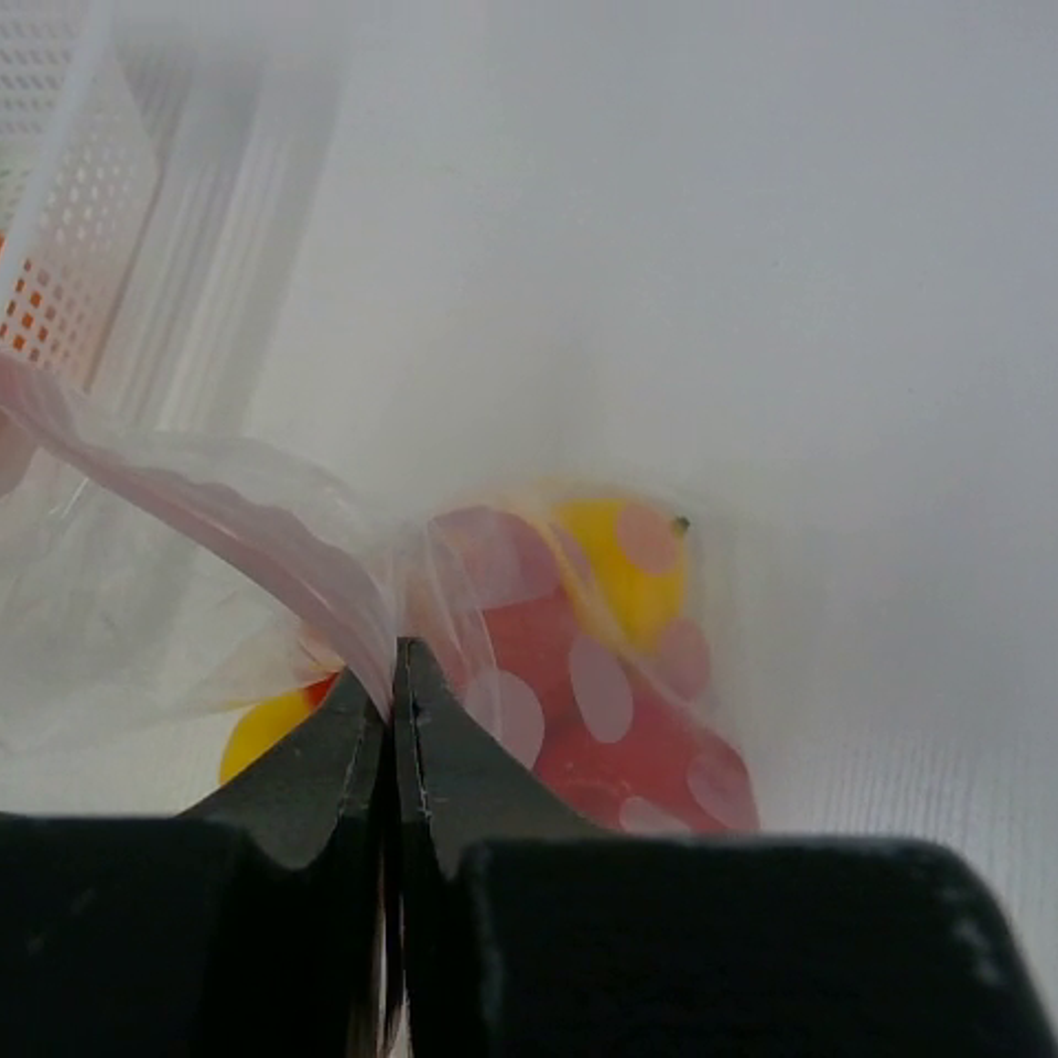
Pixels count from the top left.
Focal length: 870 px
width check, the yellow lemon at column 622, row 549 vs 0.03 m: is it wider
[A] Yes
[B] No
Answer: A
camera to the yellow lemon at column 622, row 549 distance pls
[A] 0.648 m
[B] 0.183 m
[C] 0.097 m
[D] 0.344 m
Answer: D
